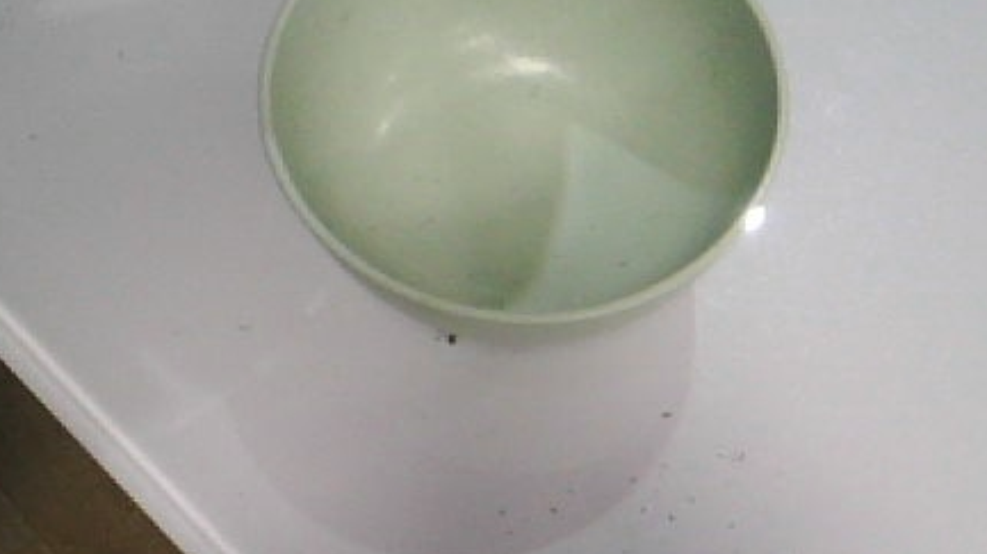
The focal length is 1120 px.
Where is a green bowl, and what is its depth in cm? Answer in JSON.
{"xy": [520, 87], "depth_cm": 33.4}
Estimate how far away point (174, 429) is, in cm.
31.0
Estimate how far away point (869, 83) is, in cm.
36.5
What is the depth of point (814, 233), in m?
0.343
